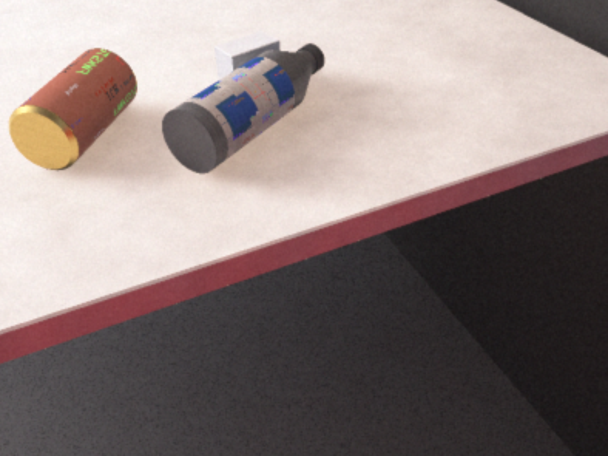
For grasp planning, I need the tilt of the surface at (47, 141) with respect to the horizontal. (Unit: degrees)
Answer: 90°
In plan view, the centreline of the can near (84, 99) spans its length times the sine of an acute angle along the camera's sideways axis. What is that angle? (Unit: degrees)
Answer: 17°
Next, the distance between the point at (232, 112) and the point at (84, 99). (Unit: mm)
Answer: 135 millimeters
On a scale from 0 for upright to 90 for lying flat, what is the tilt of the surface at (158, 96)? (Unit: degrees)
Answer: 90°
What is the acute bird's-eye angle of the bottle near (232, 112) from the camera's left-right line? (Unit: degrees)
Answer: 55°
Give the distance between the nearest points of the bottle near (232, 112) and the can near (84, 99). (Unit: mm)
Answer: 64 millimeters
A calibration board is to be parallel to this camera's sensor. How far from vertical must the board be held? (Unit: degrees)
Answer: 40°
